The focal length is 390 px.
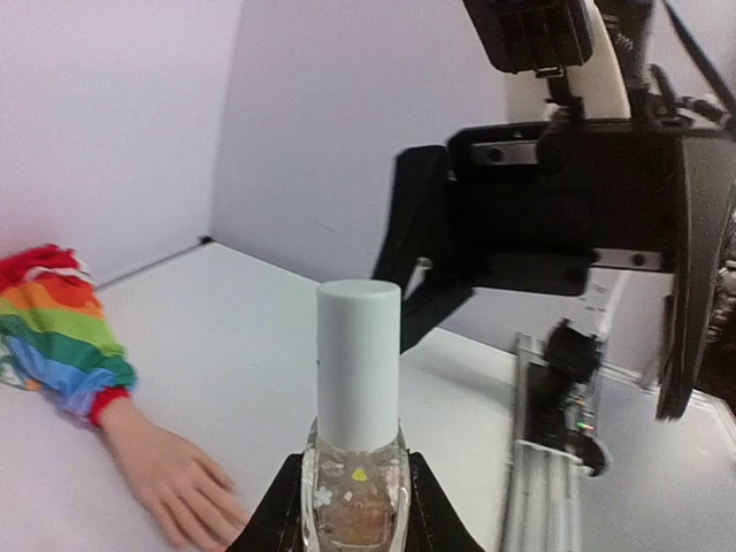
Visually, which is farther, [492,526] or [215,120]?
[215,120]

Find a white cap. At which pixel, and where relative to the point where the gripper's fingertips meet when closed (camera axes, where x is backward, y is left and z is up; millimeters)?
[360,361], offset (21, 0, 34)

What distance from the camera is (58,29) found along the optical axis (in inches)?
14.94

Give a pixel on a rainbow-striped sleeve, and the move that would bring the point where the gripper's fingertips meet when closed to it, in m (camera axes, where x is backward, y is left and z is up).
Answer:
[55, 328], offset (-0.271, 0.358, -0.019)

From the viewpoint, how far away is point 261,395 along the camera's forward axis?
0.478 metres

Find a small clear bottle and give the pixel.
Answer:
[354,477]

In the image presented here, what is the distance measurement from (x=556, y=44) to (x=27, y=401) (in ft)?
1.881

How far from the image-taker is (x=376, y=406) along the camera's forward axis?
0.074 metres

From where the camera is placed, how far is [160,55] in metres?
0.585

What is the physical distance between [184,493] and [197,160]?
703mm

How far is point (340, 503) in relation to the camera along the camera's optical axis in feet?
0.225

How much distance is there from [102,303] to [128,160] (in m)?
0.264

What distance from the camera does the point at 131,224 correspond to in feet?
2.241

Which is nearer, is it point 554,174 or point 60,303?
point 554,174

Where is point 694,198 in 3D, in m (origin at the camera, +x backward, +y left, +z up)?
(-0.088, -0.102, 0.021)

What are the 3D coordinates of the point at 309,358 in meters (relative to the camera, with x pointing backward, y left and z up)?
(-0.574, 0.072, -0.134)

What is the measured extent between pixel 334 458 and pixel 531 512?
41.6cm

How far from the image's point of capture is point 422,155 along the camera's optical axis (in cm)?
13.9

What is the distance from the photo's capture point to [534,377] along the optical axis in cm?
60.0

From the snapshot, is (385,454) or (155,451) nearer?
(385,454)
